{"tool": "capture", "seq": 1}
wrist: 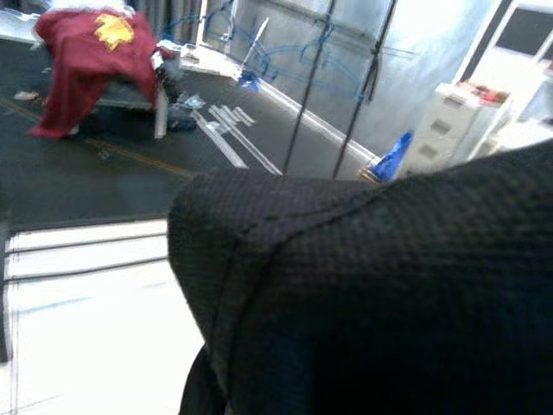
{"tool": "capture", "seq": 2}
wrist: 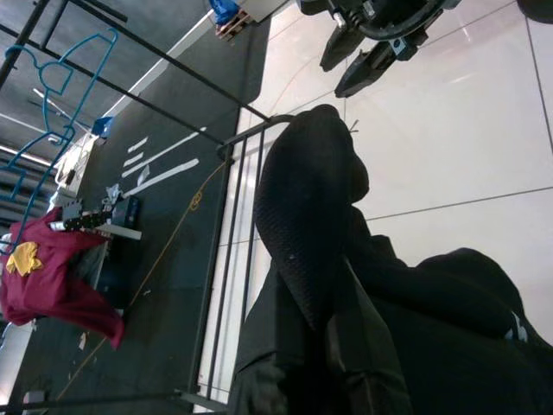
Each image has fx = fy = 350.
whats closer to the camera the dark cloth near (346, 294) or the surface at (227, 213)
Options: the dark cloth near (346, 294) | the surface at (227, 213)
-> the dark cloth near (346, 294)
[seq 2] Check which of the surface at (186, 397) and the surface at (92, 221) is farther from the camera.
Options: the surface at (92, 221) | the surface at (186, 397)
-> the surface at (92, 221)
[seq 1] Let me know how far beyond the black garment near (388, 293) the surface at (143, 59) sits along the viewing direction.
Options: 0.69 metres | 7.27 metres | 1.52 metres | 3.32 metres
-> 1.52 metres
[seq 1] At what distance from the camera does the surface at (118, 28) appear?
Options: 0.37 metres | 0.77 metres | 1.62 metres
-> 1.62 metres
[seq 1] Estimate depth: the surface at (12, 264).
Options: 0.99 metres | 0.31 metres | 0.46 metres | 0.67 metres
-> 0.99 metres
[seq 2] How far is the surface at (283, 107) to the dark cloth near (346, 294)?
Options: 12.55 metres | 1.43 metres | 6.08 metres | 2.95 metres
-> 1.43 metres
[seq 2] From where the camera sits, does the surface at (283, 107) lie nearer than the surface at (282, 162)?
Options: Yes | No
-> No
